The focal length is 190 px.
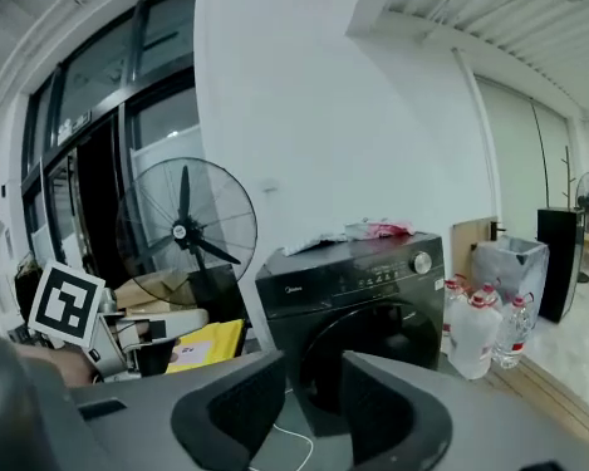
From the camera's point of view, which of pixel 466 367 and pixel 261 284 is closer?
pixel 261 284

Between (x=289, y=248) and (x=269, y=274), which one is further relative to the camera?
(x=289, y=248)

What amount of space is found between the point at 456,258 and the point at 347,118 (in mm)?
1364

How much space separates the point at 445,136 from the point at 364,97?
70.4cm

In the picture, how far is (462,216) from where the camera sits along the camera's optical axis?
120.8cm

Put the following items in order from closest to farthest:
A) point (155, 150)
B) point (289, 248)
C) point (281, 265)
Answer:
point (281, 265), point (289, 248), point (155, 150)

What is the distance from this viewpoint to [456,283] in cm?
92.0

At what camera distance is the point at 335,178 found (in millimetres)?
1190

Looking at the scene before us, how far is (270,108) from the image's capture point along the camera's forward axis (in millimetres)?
1146

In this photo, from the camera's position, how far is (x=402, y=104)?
3.753 feet

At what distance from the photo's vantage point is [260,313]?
122.9 cm

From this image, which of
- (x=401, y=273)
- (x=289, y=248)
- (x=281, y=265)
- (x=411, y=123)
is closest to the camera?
(x=401, y=273)

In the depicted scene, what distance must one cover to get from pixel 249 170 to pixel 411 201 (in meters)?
1.12

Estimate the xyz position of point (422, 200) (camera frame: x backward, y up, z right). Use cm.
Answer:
(-119.7, 27.8, 91.7)

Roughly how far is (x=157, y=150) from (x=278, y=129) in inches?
45.42

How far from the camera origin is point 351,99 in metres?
1.14

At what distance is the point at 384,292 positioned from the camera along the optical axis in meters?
0.49

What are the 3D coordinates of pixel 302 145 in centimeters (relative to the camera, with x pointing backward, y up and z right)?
(-117.1, 57.9, 4.1)

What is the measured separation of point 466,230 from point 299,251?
4.834 ft

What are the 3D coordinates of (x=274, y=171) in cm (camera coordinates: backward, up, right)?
(-118.6, 40.5, -12.9)

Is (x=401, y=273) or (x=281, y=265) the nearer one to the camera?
(x=401, y=273)

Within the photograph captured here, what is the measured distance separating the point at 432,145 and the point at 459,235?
2.444 feet

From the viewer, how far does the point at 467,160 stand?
1174mm
